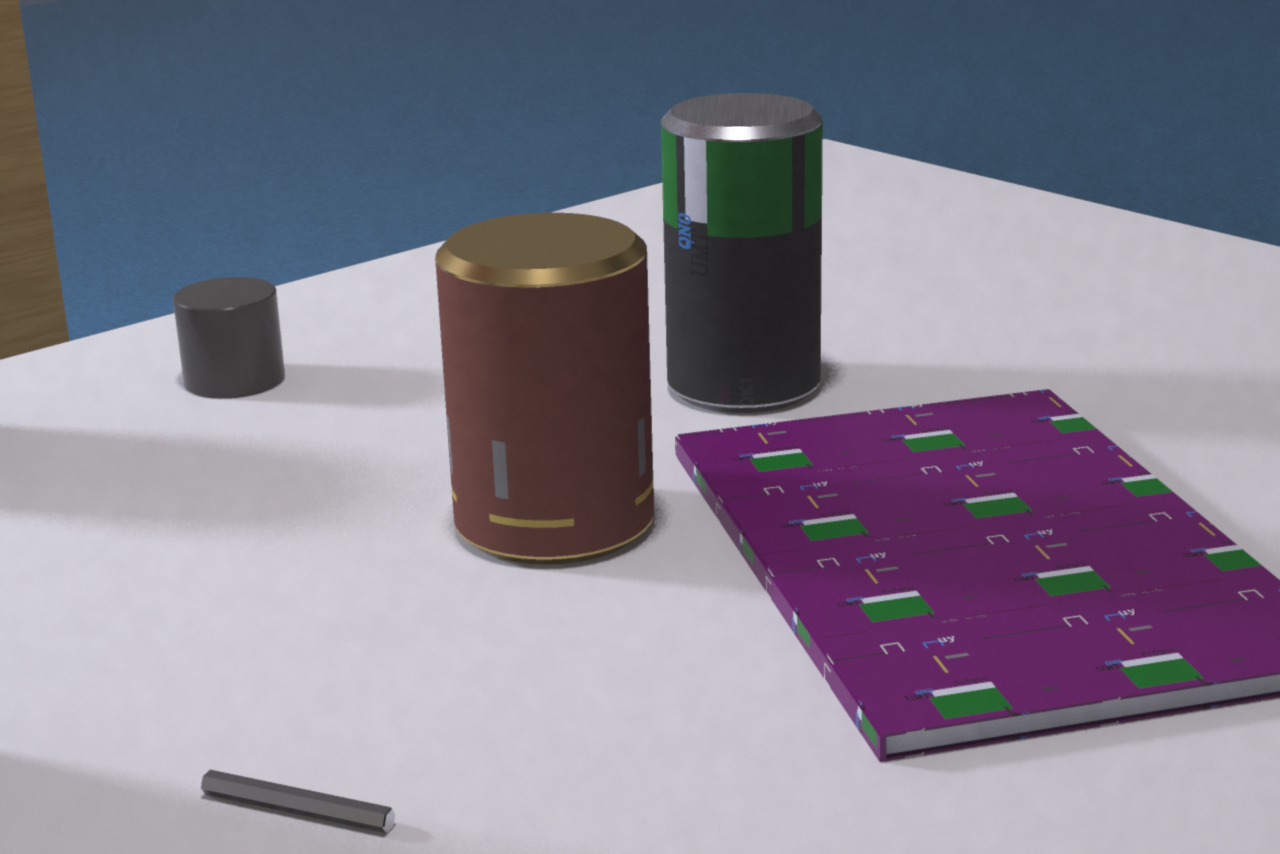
Q: Given 64 inches, is the cylinder near (229,337) nearer the camera than that? Reply YES or NO.
A: YES
Q: How far is the can near (547,385) from where the picture was taken in inches?
A: 26.3 inches from the camera.
Q: I'd like the distance from the camera to the book near (988,571). I need it in inches.
A: Depth: 26.2 inches.
Q: What's the distance between the book near (988,571) and the cylinder near (229,337) in inches?
A: About 14.0 inches.
Q: Give me the direct distance from the surface at (555,12) to the can near (547,385). I need it in inches.
A: Best guess: 169.6 inches.
Q: Using depth, how far is the surface at (741,203) from the surface at (837,536) in inches?
A: My estimate is 6.3 inches.
